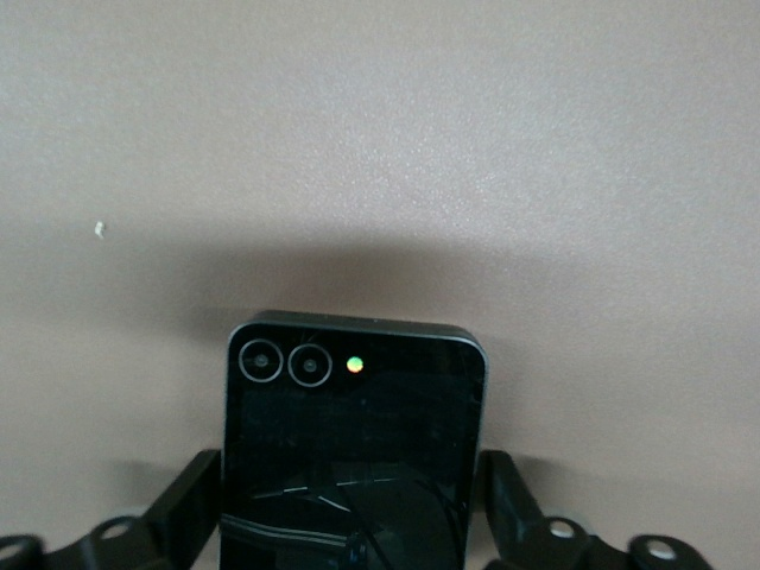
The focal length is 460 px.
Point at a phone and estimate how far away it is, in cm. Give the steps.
Location: (352, 424)
Endpoints: (225, 439), (476, 452)
Size in pixels = sqrt((476 - 225)^2 + (452 - 439)^2) = 251 px
True size: about 7.0 cm
Distance = focal length * true size / size in pixels = 460 * 7.0 / 251 = 12.8 cm
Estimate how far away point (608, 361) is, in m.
0.138
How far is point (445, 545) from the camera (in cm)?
13.3
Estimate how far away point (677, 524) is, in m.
0.145
